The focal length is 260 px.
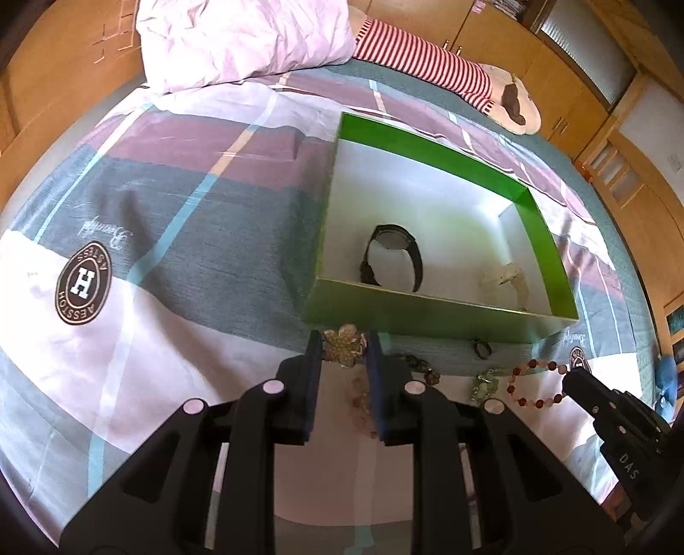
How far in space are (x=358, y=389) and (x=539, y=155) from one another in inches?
41.04

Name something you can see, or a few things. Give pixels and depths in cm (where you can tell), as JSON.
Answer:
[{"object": "small dark ring", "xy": [482, 348]}, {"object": "green box", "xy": [428, 147], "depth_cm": 27.0}, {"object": "pale green charm", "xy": [485, 384], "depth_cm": 20.4}, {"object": "gold flower brooch", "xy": [344, 353], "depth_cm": 13.7}, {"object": "cream watch", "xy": [507, 278], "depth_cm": 23.6}, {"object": "black watch", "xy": [396, 256], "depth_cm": 25.4}]

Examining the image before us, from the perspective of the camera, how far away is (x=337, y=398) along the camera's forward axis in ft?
0.575

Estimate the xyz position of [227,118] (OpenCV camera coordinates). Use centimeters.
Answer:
(-16.9, -22.7, 31.4)

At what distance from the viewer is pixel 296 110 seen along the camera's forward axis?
35.1 cm

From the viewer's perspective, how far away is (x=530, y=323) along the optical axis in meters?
0.188

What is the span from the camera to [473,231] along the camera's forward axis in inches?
12.36

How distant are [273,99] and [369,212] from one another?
0.275 meters

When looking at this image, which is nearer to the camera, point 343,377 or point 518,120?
point 343,377

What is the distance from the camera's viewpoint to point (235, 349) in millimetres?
174

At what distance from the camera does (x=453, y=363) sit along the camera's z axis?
212 mm

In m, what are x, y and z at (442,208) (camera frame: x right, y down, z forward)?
(0.130, -0.082, 0.318)

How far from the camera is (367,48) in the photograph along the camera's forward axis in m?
0.613

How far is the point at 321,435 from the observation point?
0.159m

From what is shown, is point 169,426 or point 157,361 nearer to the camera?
point 169,426

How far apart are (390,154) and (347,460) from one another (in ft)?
1.005

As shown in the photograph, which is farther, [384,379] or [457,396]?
[457,396]

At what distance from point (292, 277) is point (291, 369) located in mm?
129
